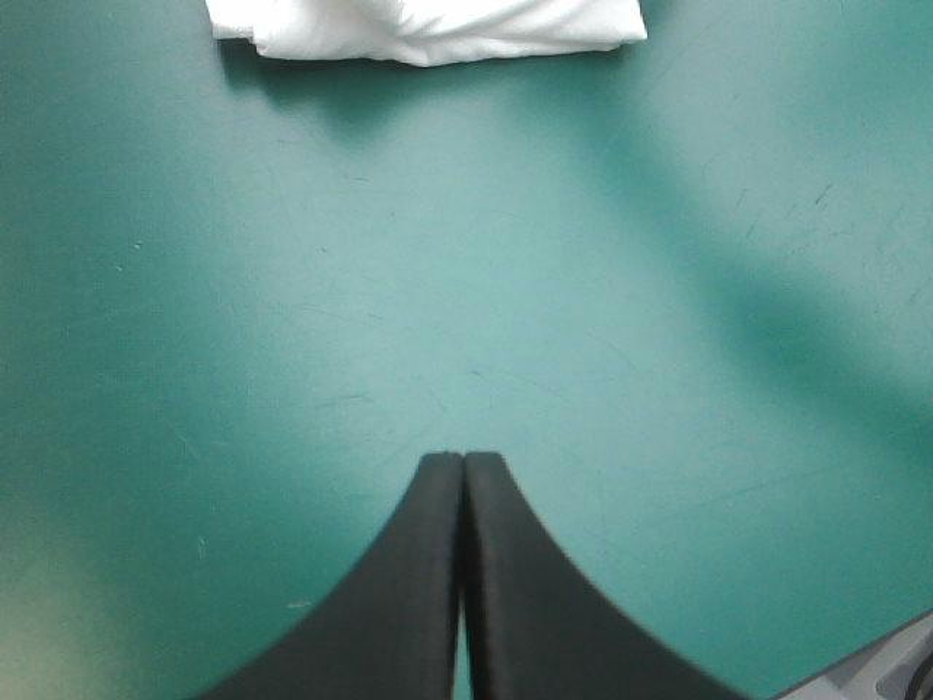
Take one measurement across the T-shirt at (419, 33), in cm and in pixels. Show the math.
Physical size: about 23.8 cm
Opposite edges: (213, 33), (646, 33)
Size in pixels = 646 - 213 = 433 px
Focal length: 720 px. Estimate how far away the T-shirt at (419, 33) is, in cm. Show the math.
Distance from the camera = focal length * physical size / size in pixels = 720 * 23.8 / 433 = 39.6 cm
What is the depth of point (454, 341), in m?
0.368
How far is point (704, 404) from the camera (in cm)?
38.1
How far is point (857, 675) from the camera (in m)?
0.355
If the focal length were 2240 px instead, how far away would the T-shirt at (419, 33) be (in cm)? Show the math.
Distance from the camera = focal length * physical size / size in pixels = 2240 * 23.8 / 433 = 123.1 cm
